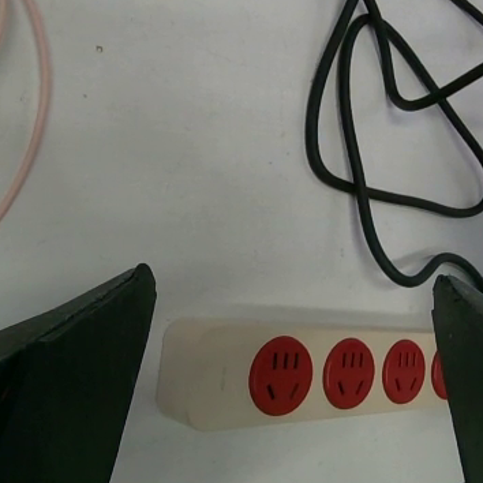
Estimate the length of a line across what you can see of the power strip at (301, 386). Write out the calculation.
Actual span ≈ 4.6 cm
Edge pixels: (300, 421), (303, 325)
Apparent span = √((303 - 300)² + (421 - 325)²) = 96 px
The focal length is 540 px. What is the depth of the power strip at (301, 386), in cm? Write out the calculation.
Depth = focal length · actual span / apparent span = 540 · 4.6 / 96 = 25.9 cm
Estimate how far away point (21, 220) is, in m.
0.21
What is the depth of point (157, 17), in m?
0.25
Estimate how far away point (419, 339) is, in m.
0.32
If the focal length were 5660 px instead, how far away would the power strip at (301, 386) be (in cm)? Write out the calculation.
Depth = focal length · actual span / apparent span = 5660 · 4.6 / 96 = 271.2 cm
